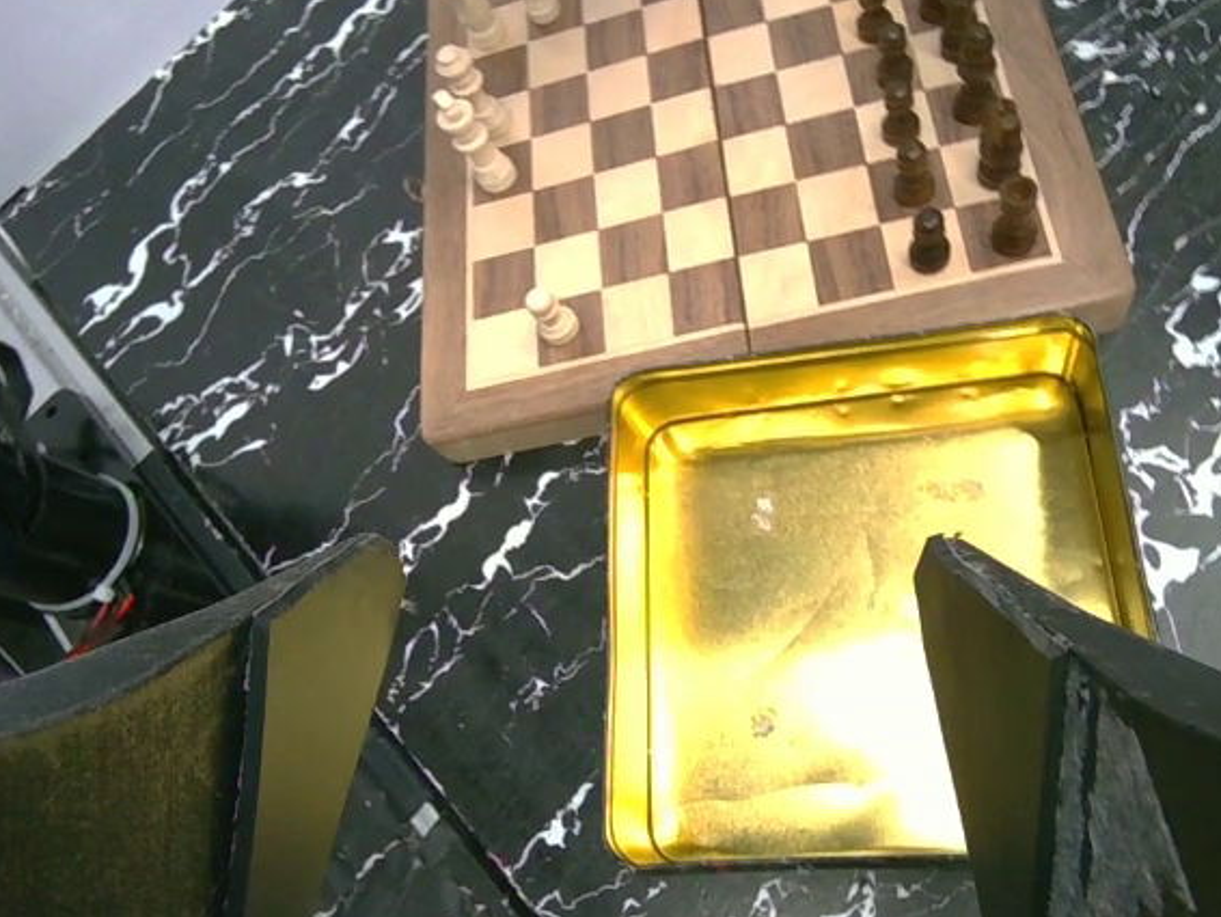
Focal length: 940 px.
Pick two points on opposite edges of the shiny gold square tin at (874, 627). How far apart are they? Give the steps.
Actual size ≈ 17.5 cm
Edges: (863, 347), (883, 856)
Size in the image = √((883 - 863)² + (856 - 347)²) = 509 px
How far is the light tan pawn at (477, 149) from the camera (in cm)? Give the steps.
Actual size ≈ 5.4 cm
Edges: (436, 93), (506, 189)
Size in the image = √((506 - 436)² + (189 - 93)²) = 119 px
Distance from the camera = focal length · actual size / size in the image = 940 · 5.4 / 119 = 42.7 cm
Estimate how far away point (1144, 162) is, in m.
0.38
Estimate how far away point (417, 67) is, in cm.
51.3
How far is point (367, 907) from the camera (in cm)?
35.3
